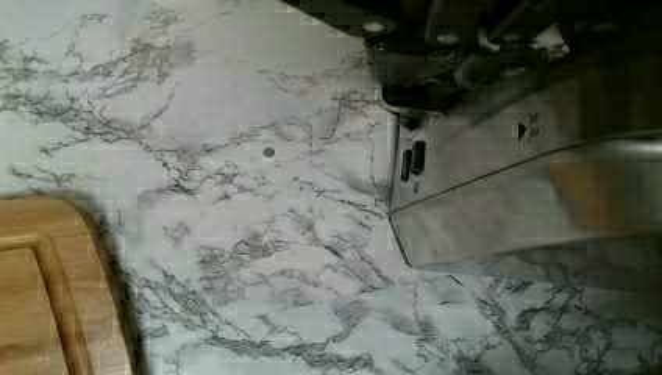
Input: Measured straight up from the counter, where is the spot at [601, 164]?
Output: ~16.0cm.
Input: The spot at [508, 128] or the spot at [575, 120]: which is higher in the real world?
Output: The spot at [575, 120].
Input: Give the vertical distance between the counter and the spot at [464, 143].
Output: ~10.7cm.
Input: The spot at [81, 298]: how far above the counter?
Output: ~1.9cm.
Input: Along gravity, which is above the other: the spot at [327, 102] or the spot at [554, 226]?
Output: The spot at [554, 226].
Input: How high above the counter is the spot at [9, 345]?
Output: ~1.8cm.
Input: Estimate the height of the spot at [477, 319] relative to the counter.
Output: ~0.0cm.
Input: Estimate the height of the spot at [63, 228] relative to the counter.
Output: ~1.9cm.
